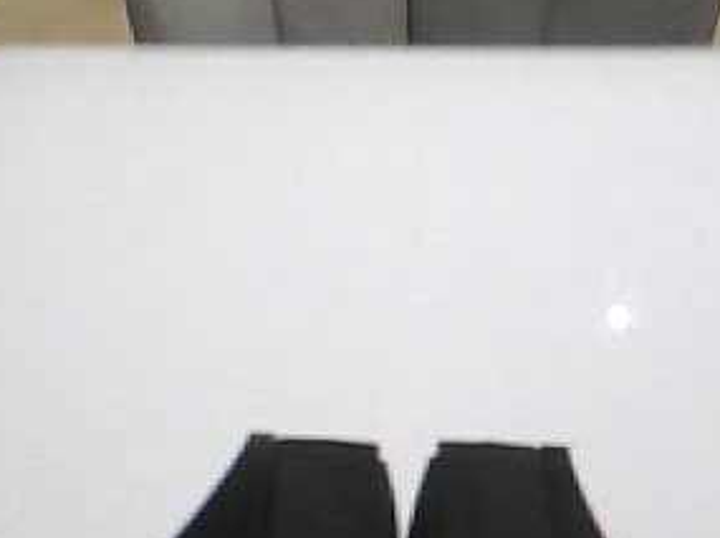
In this image, the depth of the point at x=218, y=332 is roughly 23.2 inches.
The segment joining the point at x=408, y=99 and the point at x=64, y=193 has a length of 8.9 inches.
The point at x=349, y=309 is at a depth of 23.7 inches.
